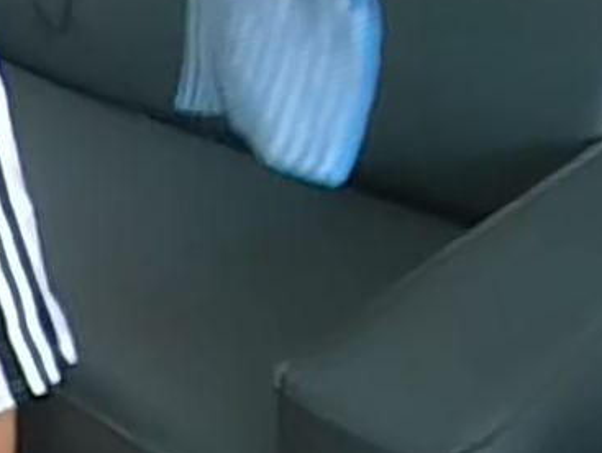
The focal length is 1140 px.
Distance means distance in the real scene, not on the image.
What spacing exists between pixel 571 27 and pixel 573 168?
205 millimetres

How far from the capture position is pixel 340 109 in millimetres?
941

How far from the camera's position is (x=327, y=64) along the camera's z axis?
36.90 inches

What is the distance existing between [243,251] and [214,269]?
5.5cm

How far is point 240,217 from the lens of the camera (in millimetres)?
1525

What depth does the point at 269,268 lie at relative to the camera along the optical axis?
147.0cm

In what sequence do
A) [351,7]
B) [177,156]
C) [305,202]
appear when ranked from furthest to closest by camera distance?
[177,156]
[305,202]
[351,7]

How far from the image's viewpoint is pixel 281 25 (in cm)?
95.3

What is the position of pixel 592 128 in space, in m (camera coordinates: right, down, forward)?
(0.318, -0.107, 1.269)

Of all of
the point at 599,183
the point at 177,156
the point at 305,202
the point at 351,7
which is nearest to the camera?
the point at 351,7

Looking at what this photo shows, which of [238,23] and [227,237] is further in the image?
[227,237]

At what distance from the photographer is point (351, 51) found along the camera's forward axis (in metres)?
0.92

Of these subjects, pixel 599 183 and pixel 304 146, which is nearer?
pixel 304 146

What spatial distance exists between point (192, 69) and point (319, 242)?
1.291 ft

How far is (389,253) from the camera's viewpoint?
4.452 ft

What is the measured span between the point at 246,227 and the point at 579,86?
471 millimetres

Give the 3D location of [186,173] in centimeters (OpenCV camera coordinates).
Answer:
(-16.1, -7.5, 159.3)

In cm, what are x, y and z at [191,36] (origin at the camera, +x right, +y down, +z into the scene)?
(-10.5, -18.2, 108.2)

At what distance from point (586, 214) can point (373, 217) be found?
0.30 m

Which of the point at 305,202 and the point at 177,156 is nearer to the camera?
the point at 305,202

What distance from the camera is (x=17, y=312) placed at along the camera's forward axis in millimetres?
1013

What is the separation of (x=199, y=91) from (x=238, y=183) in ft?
1.51

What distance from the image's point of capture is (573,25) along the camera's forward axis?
4.255 ft
